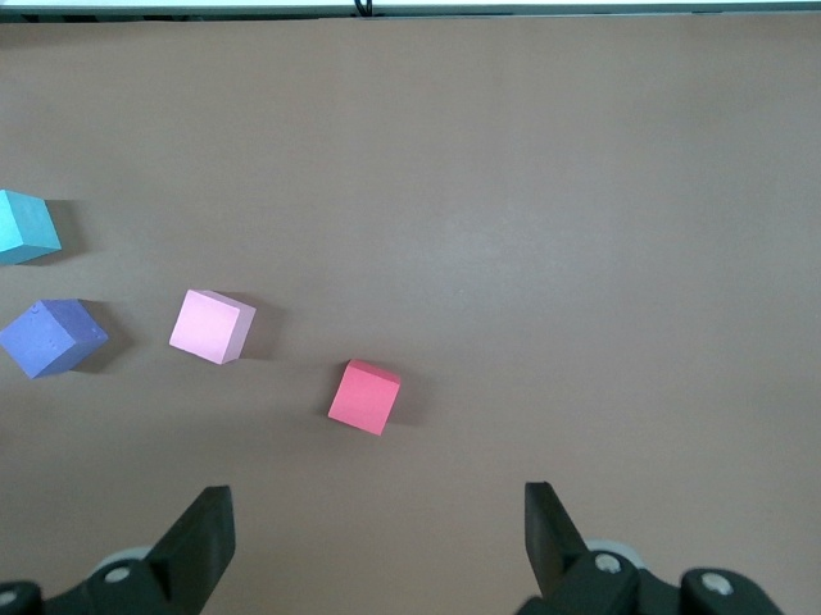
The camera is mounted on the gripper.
Q: From the camera's view, which of left or right makes the statement 'the pale pink block at <212, 326> lies to the ___ of the light blue block at <30, 237>' true?
1) right
2) left
A: 1
Q: To reach the purple block at <55, 333> starting at the pale pink block at <212, 326>, which would be the wrong way to move in the image, left or right?
1) right
2) left
A: 1
Q: Would the light blue block at <30, 237> have a smaller row number than the purple block at <55, 333> in an image array where row 0 is the top?
1) no
2) yes
A: 2
